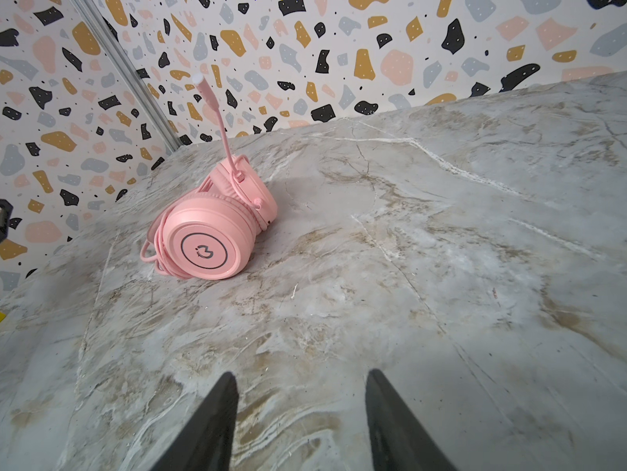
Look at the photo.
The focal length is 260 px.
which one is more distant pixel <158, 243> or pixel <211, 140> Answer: Pixel <211, 140>
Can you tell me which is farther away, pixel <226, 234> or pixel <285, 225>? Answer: Pixel <285, 225>
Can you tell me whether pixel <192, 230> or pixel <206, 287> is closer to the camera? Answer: Pixel <192, 230>
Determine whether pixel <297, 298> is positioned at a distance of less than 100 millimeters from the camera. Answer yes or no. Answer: No
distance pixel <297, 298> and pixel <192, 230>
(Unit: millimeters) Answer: Around 129 millimeters
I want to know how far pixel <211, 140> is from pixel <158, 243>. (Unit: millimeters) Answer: Around 590 millimeters
